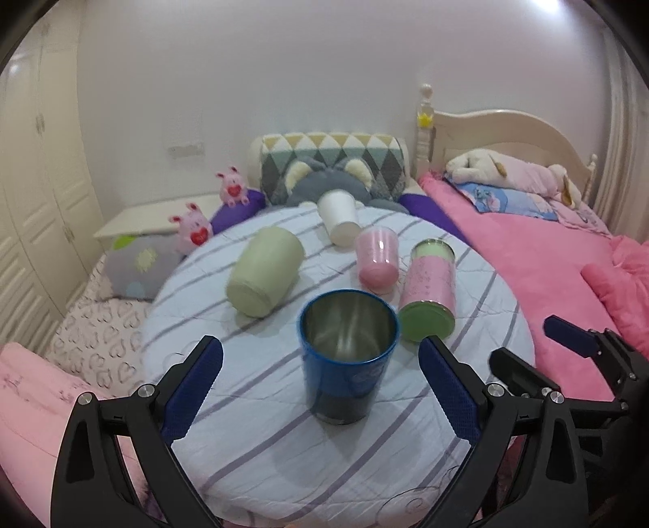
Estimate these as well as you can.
### Spin the picture half a turn in its own plane. Which side of the pink cup located at (377,260) is the pale green cup located at (265,276) on then, left or right?
Right.

### Tap the pale green cup located at (265,276) on its side farthest from the pink cup located at (377,260). Does it scoot right or left as the camera sees it?
Right.

